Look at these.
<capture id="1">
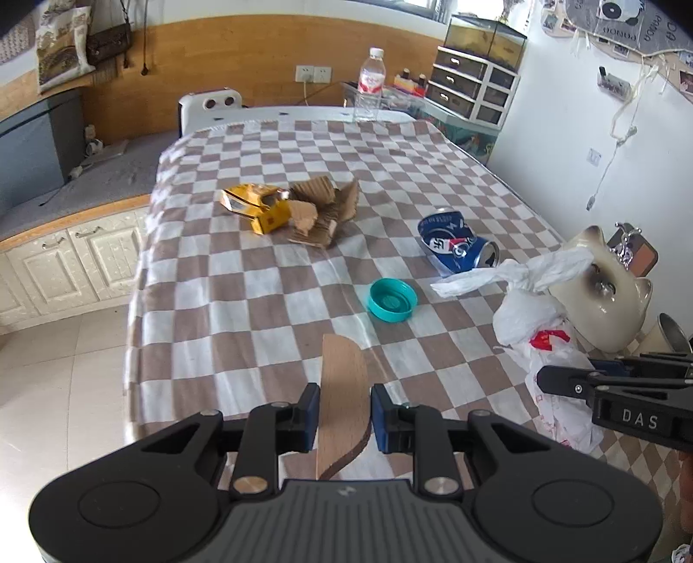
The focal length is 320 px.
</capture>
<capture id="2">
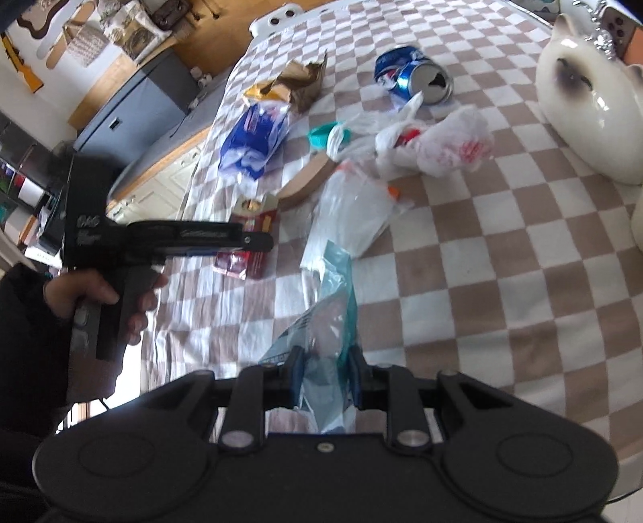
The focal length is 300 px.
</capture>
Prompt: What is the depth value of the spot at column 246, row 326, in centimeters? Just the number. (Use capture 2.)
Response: 27.6

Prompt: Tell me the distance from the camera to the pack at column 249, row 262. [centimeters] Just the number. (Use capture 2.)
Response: 29.2

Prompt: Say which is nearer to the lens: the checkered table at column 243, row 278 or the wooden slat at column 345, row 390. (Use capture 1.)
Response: wooden slat

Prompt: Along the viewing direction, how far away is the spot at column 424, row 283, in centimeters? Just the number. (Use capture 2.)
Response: 22.2

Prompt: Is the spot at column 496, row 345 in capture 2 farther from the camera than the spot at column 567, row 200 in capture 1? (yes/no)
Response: no

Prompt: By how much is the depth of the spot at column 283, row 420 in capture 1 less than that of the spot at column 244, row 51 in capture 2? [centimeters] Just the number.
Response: 113.5

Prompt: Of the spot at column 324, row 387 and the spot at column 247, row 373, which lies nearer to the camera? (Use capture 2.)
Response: spot at column 247, row 373

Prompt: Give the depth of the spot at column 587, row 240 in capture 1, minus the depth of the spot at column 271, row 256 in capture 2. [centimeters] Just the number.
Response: 4.5

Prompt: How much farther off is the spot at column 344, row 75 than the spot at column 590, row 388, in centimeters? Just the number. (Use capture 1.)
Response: 109.8

